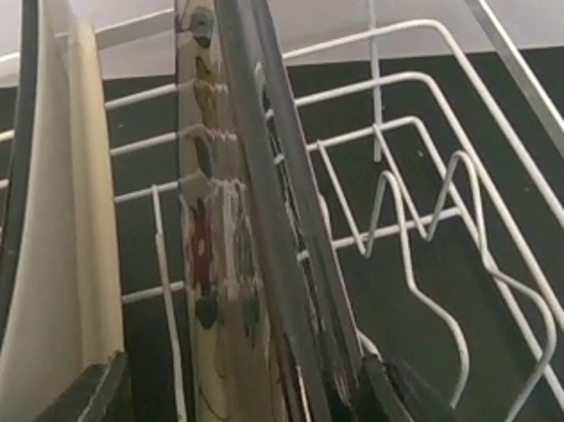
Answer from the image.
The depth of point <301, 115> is 399 millimetres.
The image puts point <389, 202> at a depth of 358 millimetres.
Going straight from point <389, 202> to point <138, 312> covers 135 millimetres.
